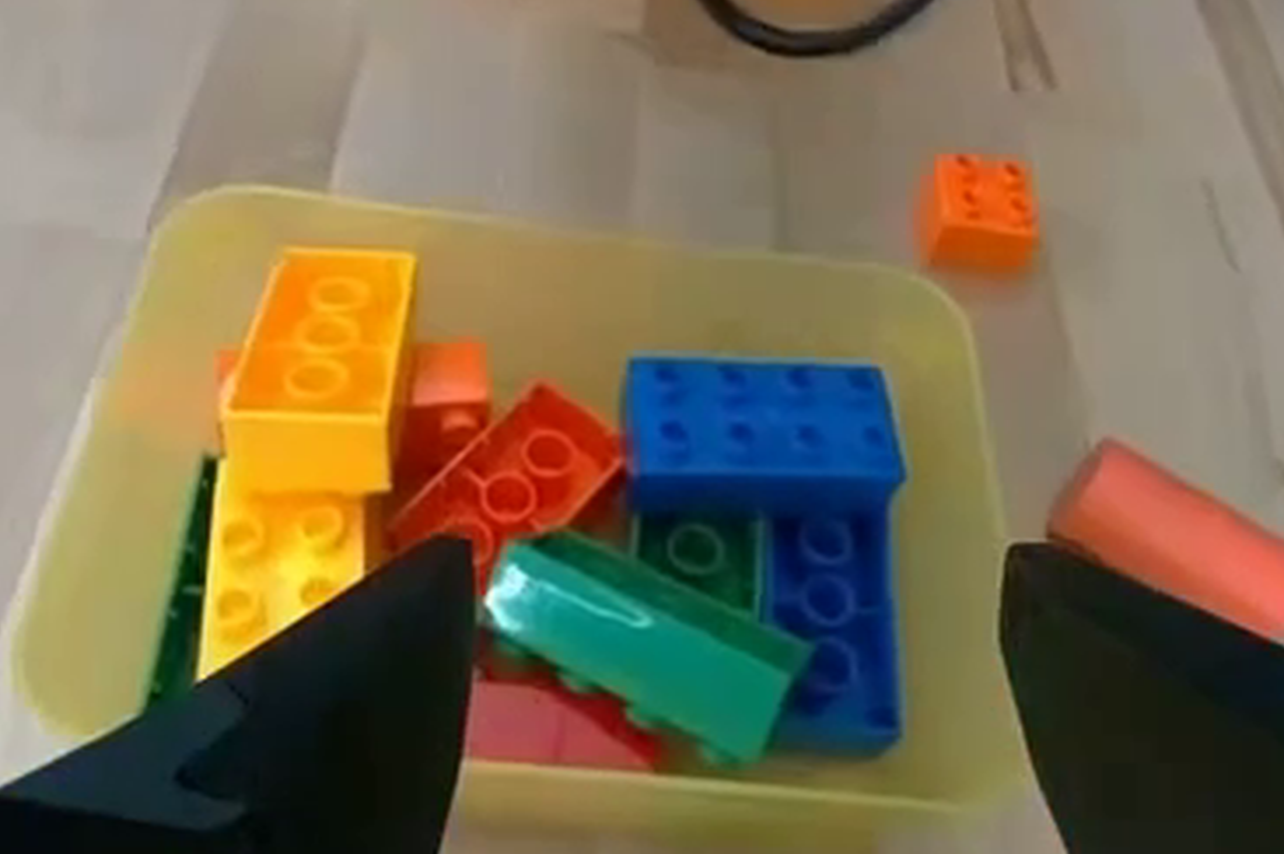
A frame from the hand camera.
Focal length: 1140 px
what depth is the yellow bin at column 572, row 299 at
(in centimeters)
about 28 centimeters
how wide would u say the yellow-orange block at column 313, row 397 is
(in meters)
about 0.03 meters
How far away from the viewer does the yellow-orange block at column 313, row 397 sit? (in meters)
about 0.22 meters
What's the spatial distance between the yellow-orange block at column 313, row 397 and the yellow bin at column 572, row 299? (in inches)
about 3 inches
